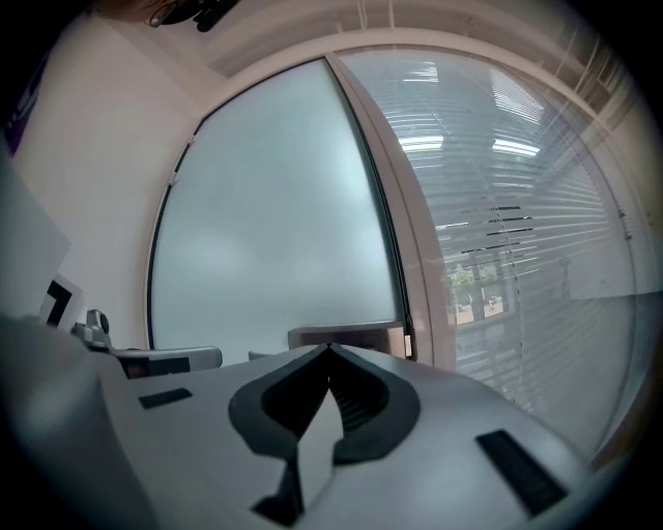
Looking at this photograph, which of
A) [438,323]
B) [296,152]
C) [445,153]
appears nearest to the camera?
[438,323]

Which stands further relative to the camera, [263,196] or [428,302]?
[263,196]

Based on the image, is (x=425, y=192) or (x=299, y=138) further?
(x=299, y=138)

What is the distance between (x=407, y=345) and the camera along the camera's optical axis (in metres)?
0.19

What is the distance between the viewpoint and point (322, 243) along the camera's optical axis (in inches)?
10.50

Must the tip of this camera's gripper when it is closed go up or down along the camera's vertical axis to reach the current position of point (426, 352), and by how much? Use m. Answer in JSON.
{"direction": "down", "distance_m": 0.063}

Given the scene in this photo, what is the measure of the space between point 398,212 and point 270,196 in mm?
259

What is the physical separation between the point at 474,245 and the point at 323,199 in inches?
10.80

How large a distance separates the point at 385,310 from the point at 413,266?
77 millimetres

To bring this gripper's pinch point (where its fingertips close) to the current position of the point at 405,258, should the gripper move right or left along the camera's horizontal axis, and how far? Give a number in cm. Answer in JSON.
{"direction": "right", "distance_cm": 11.2}

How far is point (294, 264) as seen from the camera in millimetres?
273

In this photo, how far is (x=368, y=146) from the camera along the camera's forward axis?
0.26 metres

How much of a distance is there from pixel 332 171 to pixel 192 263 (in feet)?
1.28

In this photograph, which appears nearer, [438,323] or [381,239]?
[438,323]

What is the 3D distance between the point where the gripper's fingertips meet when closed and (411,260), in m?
0.17

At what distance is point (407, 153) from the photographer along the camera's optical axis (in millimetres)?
233

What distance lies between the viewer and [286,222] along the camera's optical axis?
0.29m

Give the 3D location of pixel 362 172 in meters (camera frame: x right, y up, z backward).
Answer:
(0.061, 0.181, -0.271)

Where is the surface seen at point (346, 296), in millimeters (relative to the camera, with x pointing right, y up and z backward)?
(25, -47, -243)

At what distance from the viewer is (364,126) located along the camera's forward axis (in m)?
0.27

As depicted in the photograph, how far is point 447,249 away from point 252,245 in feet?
1.15

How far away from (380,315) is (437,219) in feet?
0.57

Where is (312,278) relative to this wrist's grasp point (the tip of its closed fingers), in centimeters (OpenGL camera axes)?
(-2.4, 3.2, -15.5)

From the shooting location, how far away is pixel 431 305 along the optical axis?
0.603ft

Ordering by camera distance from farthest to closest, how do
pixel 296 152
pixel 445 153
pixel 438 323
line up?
pixel 296 152 → pixel 445 153 → pixel 438 323

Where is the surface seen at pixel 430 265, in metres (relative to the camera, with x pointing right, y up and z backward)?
(0.136, 0.001, -0.192)

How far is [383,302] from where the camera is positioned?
0.23 metres
